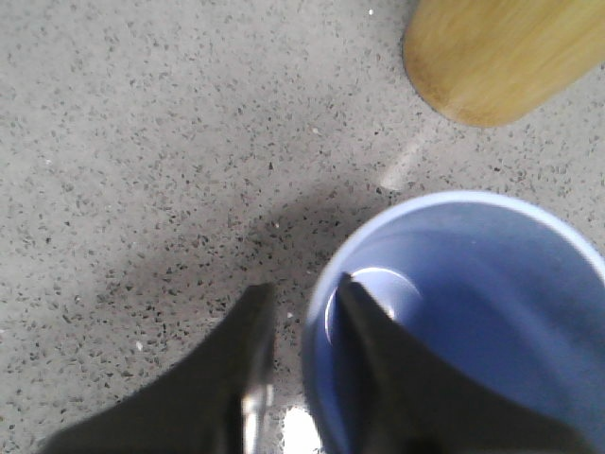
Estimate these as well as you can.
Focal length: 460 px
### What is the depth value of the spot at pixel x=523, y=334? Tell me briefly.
14.1 centimetres, roughly.

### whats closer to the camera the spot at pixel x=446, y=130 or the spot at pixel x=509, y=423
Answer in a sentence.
Pretty sure it's the spot at pixel x=509, y=423.

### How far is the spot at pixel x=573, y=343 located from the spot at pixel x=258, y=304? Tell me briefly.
Somewhere around 8.6 centimetres.

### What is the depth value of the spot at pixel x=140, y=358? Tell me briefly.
Roughly 19.4 centimetres from the viewpoint.

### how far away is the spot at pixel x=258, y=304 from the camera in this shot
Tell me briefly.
About 10.3 centimetres.

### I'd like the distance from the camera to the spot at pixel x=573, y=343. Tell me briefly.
Close to 12.5 centimetres.

